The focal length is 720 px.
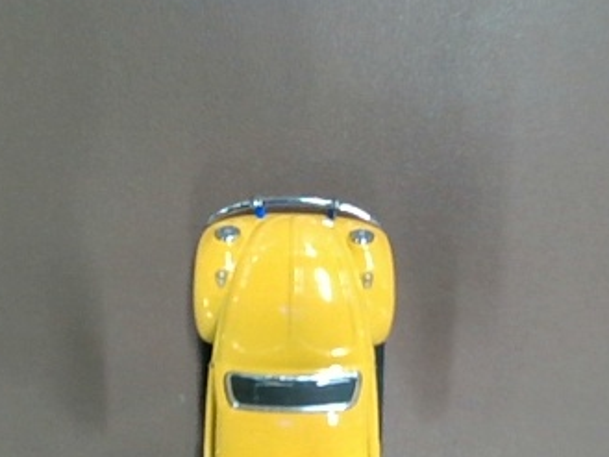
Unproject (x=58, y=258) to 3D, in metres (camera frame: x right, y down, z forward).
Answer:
(-0.060, 0.008, 0.181)

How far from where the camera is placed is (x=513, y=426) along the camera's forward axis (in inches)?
7.30

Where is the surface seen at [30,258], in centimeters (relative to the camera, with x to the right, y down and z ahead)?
(-6.6, 0.8, 18.0)

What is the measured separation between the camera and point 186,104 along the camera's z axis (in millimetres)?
180

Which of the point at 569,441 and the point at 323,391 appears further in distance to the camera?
the point at 569,441

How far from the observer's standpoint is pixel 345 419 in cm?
15.2

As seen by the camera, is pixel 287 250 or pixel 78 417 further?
pixel 78 417

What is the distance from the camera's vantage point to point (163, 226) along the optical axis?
182 mm

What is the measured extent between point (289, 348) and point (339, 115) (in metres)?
0.06

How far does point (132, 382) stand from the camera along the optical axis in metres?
0.18

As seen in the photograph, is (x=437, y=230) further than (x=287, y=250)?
Yes

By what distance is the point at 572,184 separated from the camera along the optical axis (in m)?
0.18

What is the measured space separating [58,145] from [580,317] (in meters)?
0.14

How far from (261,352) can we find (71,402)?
59mm

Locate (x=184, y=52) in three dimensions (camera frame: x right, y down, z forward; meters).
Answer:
(-0.028, -0.042, 0.179)

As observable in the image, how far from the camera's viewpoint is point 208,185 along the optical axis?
181 mm

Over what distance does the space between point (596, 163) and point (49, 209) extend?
0.14 m

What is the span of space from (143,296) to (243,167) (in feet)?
0.13

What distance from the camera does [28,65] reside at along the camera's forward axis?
17.8 centimetres

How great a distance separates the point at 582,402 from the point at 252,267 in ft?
0.32

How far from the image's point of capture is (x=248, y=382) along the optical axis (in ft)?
0.50
